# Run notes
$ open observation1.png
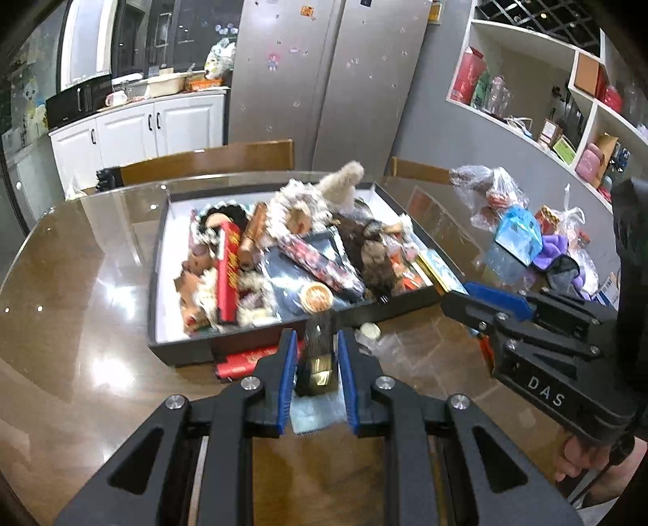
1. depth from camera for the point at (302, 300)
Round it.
around 0.19 m
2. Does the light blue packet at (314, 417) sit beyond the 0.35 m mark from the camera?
no
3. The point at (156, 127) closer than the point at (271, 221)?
no
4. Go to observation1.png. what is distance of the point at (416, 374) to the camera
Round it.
around 0.21 m
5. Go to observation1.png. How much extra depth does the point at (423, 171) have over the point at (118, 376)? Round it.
around 0.47 m
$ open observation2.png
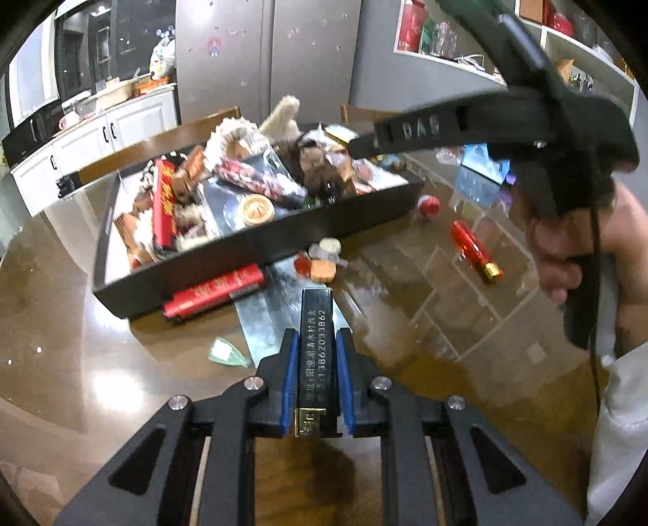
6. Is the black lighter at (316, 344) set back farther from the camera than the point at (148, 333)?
no
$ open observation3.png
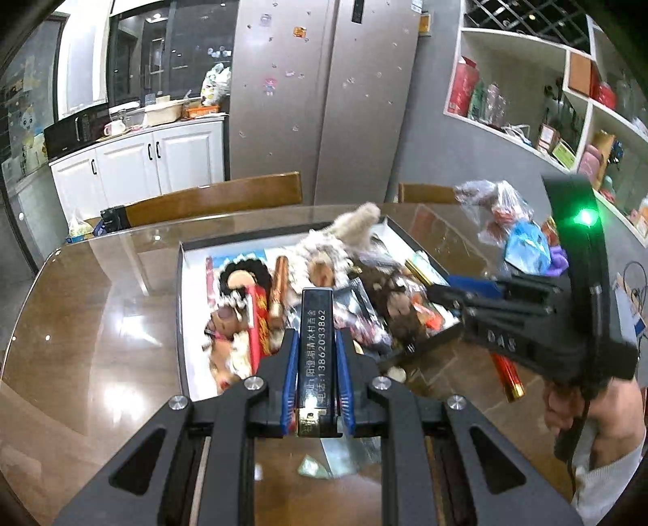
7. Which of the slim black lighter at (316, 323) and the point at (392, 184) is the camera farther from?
the point at (392, 184)
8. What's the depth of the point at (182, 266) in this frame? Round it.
around 0.27 m
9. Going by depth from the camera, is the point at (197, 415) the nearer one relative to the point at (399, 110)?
yes
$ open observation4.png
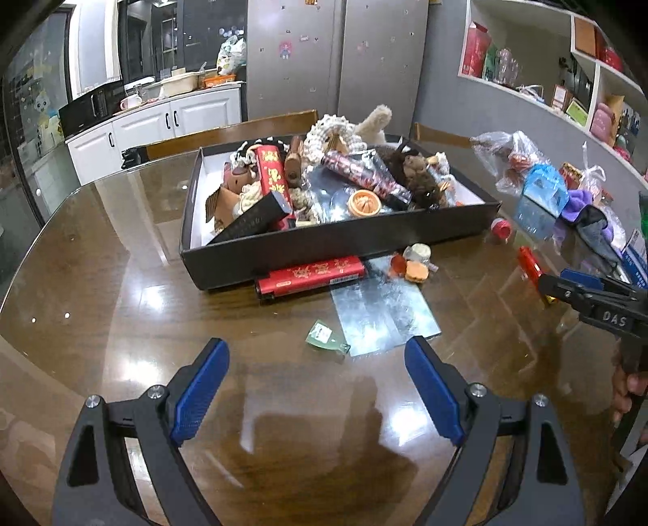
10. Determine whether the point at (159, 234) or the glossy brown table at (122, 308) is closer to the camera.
the glossy brown table at (122, 308)
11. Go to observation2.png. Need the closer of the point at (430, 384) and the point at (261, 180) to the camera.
the point at (430, 384)
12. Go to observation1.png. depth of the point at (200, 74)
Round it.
around 1.09 m
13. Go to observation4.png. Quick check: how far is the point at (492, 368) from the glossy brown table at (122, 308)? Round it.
around 0.29 m
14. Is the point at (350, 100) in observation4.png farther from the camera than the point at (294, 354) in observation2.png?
yes
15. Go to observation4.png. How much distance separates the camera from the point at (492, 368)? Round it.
around 0.14 m
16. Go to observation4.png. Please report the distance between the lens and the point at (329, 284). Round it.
around 0.18 m
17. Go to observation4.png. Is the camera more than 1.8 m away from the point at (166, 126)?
no
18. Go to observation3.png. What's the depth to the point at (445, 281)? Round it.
around 0.29 m
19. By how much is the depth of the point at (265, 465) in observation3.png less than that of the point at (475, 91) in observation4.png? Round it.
0.59 m
